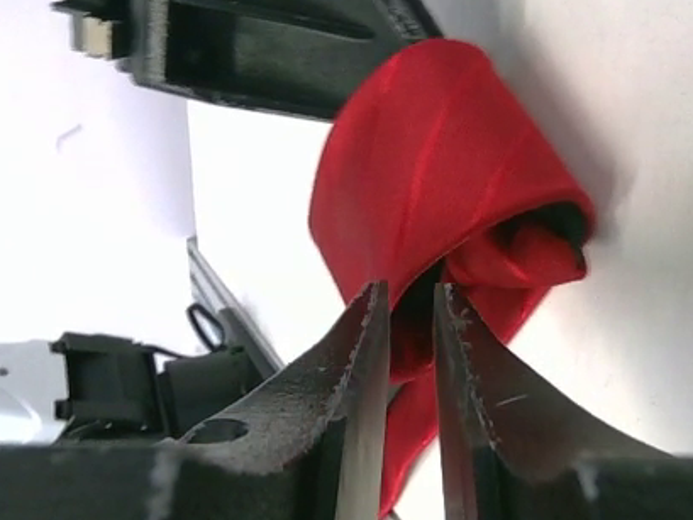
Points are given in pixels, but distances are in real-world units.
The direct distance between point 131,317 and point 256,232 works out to 477mm.
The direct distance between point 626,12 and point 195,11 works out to 120mm.
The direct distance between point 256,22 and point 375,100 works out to 48mm.
